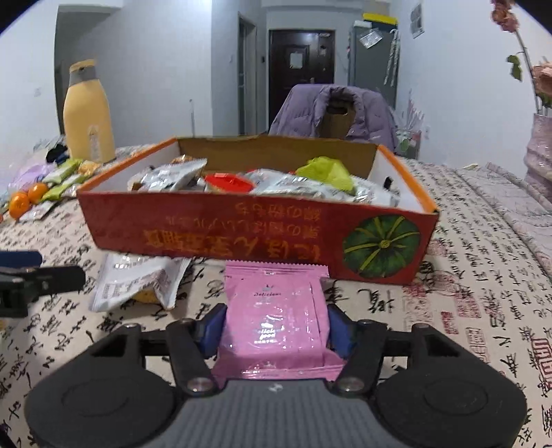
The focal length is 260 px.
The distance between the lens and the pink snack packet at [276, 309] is 133 mm.
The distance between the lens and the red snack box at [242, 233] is 190 mm.
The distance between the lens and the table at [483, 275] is 202 mm.
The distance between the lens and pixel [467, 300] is 177 mm.
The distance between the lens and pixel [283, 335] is 119 mm.
